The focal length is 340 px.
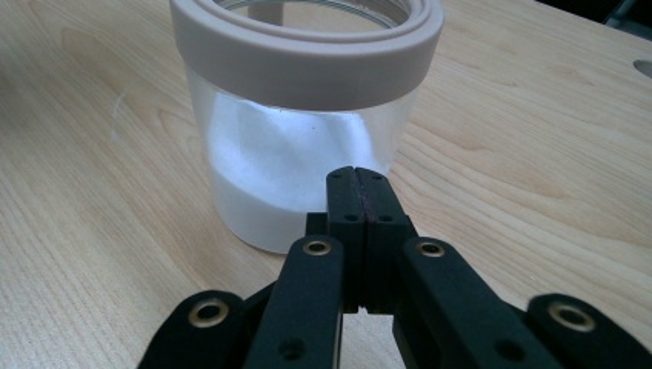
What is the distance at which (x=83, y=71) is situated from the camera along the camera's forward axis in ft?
0.691

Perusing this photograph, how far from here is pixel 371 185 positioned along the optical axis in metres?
0.098

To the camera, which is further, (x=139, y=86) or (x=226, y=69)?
(x=139, y=86)

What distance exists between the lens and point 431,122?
0.713 ft

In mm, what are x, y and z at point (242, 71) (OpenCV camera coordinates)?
(-20, -26, 78)

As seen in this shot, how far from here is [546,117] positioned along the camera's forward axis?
238mm

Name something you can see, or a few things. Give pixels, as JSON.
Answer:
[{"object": "jar", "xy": [308, 116]}]

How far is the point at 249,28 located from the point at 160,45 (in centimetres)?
20.8

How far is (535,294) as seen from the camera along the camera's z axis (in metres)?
0.142

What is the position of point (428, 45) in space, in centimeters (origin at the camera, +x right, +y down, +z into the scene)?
(2.6, -3.6, 8.6)

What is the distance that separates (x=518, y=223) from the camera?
0.168 metres

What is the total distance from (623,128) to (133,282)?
12.60 inches

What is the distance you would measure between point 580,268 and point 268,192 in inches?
5.81

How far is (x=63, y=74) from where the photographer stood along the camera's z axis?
0.676 ft

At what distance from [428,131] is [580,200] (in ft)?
0.301

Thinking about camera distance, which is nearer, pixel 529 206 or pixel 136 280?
pixel 136 280

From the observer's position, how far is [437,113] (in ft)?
0.739

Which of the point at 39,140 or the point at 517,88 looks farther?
the point at 517,88
